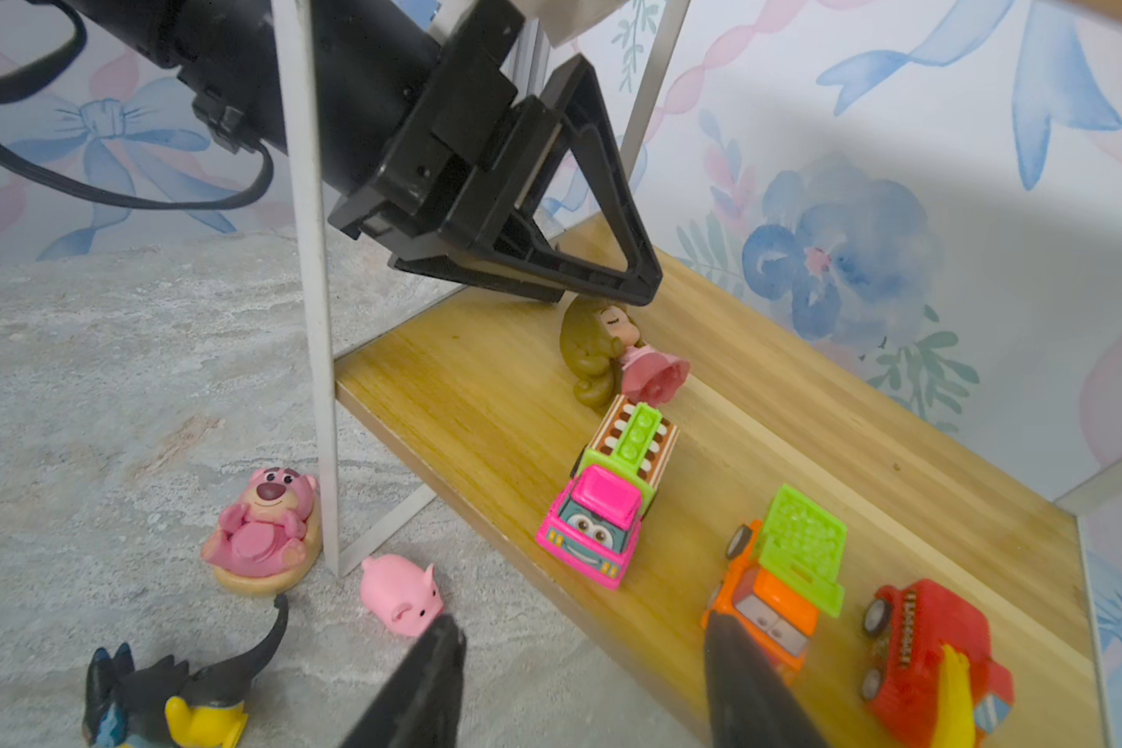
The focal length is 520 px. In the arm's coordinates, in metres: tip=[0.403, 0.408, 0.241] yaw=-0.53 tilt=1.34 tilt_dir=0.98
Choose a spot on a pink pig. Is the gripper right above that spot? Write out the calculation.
Pink pig: pixel (398, 592)
Spot straight below the gripper: below the image
Error right in the image: about -0.044 m
Error up in the image: about 0.093 m
Image right, in the arm's axes = (cos(yaw), sin(yaw)) = (cos(-0.53), sin(-0.53)) = (0.863, -0.506)
Image up, in the arm's axes = (-sin(yaw), cos(yaw)) = (0.506, 0.863)
Move = error right * image right + error up * image up = -0.044 * (0.863, -0.506) + 0.093 * (0.506, 0.863) = (0.009, 0.103) m
New position = tip + move = (0.403, 0.408) + (0.009, 0.103) = (0.412, 0.511) m
Distance to move = sqrt(0.009^2 + 0.103^2) = 0.103 m
Lined up (within 0.02 m)? 0.103 >= 0.02, so no
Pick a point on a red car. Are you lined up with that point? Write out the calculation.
Red car: pixel (916, 619)
Spot straight below the gripper: below the image
Error right in the image: about 0.122 m
Error up in the image: about 0.033 m
Image right, in the arm's axes = (cos(yaw), sin(yaw)) = (cos(-0.53), sin(-0.53)) = (0.863, -0.506)
Image up, in the arm's axes = (-sin(yaw), cos(yaw)) = (0.506, 0.863)
Move = error right * image right + error up * image up = 0.122 * (0.863, -0.506) + 0.033 * (0.506, 0.863) = (0.122, -0.033) m
New position = tip + move = (0.403, 0.408) + (0.122, -0.033) = (0.525, 0.375) m
Distance to move = sqrt(0.122^2 + (-0.033)^2) = 0.126 m
Lined up (within 0.02 m)? 0.126 >= 0.02, so no
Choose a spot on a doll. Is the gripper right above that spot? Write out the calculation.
Doll: pixel (616, 365)
Spot straight below the gripper: below the image
Error right in the image: about 0.026 m
Error up in the image: about 0.117 m
Image right, in the arm's axes = (cos(yaw), sin(yaw)) = (cos(-0.53), sin(-0.53)) = (0.863, -0.506)
Image up, in the arm's axes = (-sin(yaw), cos(yaw)) = (0.506, 0.863)
Move = error right * image right + error up * image up = 0.026 * (0.863, -0.506) + 0.117 * (0.506, 0.863) = (0.082, 0.088) m
New position = tip + move = (0.403, 0.408) + (0.082, 0.088) = (0.485, 0.496) m
Distance to move = sqrt(0.082^2 + 0.088^2) = 0.120 m
Lined up (within 0.02 m)? 0.120 >= 0.02, so no
